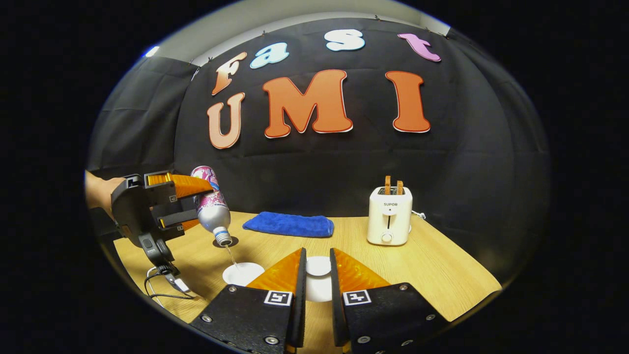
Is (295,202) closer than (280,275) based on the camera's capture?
No

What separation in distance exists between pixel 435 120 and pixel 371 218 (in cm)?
46.5

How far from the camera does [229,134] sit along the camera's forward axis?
66.5 cm

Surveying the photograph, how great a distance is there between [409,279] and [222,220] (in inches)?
14.25

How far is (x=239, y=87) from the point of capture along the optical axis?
23.78 inches

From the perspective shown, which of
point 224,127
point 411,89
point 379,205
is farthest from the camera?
point 224,127

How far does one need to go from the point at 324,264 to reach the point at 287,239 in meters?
0.393

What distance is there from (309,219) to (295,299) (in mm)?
535

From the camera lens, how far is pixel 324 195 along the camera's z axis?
614 millimetres

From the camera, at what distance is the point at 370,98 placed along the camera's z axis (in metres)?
0.468

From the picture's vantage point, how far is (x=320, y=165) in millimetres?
589

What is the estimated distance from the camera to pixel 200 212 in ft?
0.651

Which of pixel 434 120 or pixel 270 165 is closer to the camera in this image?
pixel 434 120

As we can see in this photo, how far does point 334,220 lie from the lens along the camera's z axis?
61.2cm

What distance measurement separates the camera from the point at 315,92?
1.706 feet

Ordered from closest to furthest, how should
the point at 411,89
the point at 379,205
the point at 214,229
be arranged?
the point at 214,229, the point at 379,205, the point at 411,89

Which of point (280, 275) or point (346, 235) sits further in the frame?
point (346, 235)

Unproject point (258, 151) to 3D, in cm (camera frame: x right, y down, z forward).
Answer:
(-25.4, -15.1, 64.5)

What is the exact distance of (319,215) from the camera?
64.4 centimetres

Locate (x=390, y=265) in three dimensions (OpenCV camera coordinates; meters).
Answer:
(0.167, 0.211, 0.273)

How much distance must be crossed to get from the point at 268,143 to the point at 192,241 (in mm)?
547

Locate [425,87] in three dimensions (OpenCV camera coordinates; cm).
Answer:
(42.2, -41.0, 37.8)

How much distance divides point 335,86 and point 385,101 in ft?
0.651
